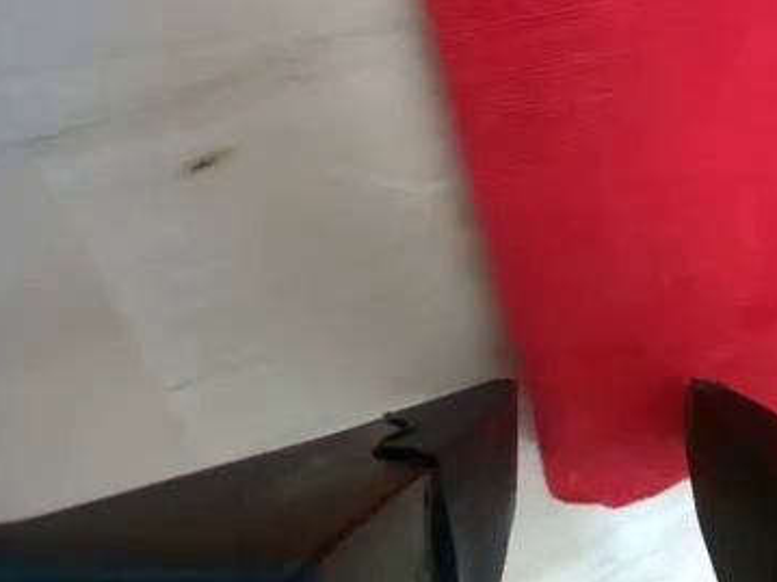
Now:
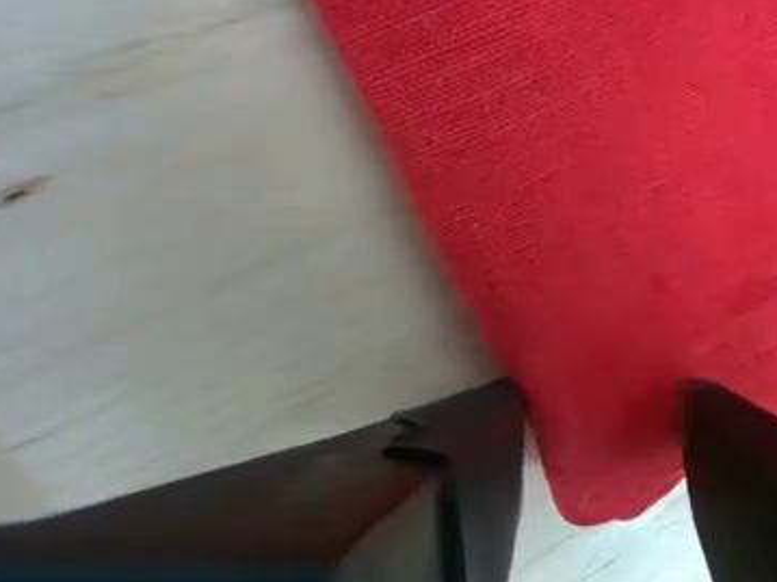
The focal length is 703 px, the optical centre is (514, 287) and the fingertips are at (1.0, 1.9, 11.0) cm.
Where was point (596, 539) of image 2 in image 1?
[647, 526]
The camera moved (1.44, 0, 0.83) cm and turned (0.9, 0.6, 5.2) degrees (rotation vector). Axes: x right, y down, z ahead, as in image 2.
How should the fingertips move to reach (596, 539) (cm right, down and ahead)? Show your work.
Match in image 1: (647, 526)
Lens distortion: small
With the camera's turn undone = (647, 526) rotated by (-0.9, -0.6, -5.2) degrees = (662, 525)
Shift in x = 662 - 596 = 66 px
Pixels from centre = 662 - 514 = 148 px
Depth = (focal length × move right - pixels from centre × move ahead) / shift = (703 × 1.44 - 148 × 0.83) / 66 = (1012.32 - 122.84) / 66 = 889.48 / 66 = 13.5 cm
Right of the camera = (x - centre x) × depth / focal length = (596 - 514) × 13.5 / 703 = 1.6 cm
Down from the camera = (y - centre y) × depth / focal length = (539 - 287) × 13.5 / 703 = 4.8 cm
From the fingertips = (right, down, depth) - fingertips = (1.6, 4.8, 13.5) - (1.0, 1.9, 11.0) = (0.6, 2.9, 2.5) cm
Would the fingertips close on that exact spot? no
